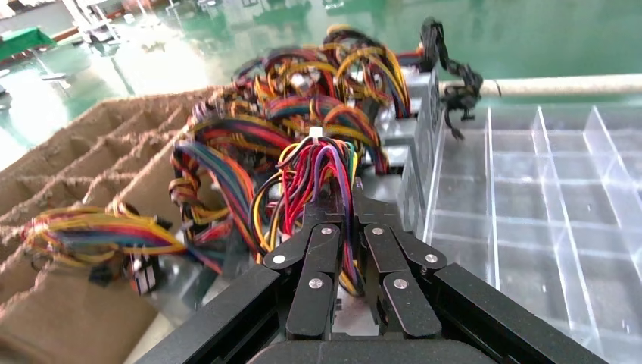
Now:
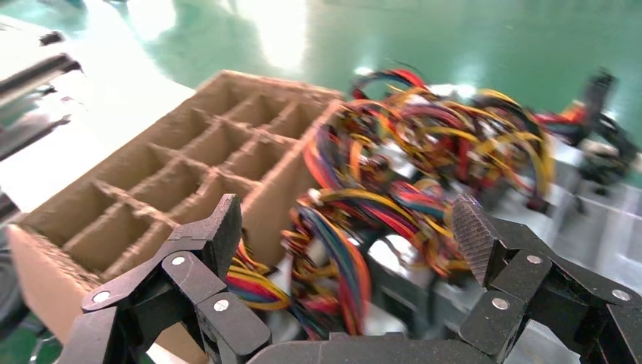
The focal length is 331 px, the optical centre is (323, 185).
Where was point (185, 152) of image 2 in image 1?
[64, 172]
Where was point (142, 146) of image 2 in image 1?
[10, 182]
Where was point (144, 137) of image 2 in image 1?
[11, 172]
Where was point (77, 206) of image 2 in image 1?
out of view
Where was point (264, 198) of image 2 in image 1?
[151, 177]
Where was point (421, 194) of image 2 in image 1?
[285, 101]
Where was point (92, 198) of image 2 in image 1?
out of view
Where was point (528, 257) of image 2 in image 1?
on the gripper
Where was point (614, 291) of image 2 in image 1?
on the gripper
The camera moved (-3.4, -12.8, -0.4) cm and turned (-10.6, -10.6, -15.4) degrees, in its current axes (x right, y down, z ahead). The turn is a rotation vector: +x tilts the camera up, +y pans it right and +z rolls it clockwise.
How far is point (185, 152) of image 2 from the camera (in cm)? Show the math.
In image 1: (64, 172)
Lens distortion: small
Without the rotation = (64, 172) rotated by (10.6, 10.6, 15.4) degrees = (162, 59)
Disparity in y = 59 - 152 = -93 px
Pixels from centre = 59 - 185 = -126 px
Depth = (focal length · move down - pixels from centre · move ahead) / disparity = (331 · (-12.8) - (-126) · (-0.4)) / (-93) = (-4236.8 - 50.4) / (-93) = -4287.2 / (-93) = 46.1 cm
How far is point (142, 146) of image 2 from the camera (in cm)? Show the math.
In image 1: (10, 182)
Lens distortion: small
Without the rotation = (10, 182) rotated by (10.6, 10.6, 15.4) degrees = (118, 57)
Disparity in y = 57 - 146 = -89 px
Pixels from centre = 57 - 185 = -128 px
Depth = (focal length · move down - pixels from centre · move ahead) / disparity = (331 · (-12.8) - (-128) · (-0.4)) / (-89) = (-4236.8 - 51.2) / (-89) = -4288 / (-89) = 48.2 cm
